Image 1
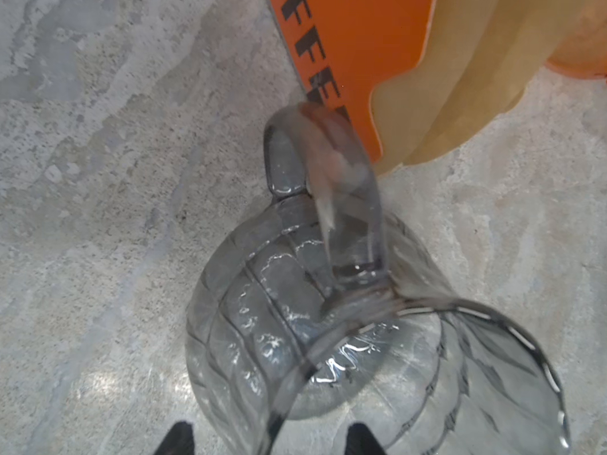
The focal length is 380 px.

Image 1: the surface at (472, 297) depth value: 20.2 cm
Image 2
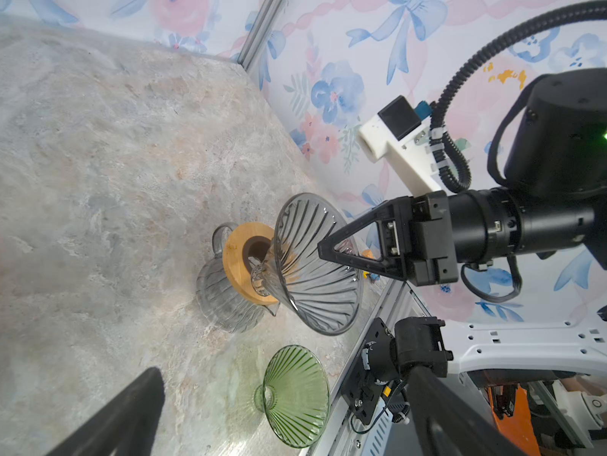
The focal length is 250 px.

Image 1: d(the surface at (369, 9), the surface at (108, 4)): 10.7 cm
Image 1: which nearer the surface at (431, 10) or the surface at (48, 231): the surface at (431, 10)
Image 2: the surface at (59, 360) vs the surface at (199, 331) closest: the surface at (59, 360)
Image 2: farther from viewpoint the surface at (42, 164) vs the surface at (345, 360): the surface at (345, 360)
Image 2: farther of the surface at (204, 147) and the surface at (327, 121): the surface at (327, 121)
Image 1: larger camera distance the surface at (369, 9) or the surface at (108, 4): the surface at (108, 4)
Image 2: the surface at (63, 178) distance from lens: 30.7 cm
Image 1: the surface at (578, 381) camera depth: 22.6 cm
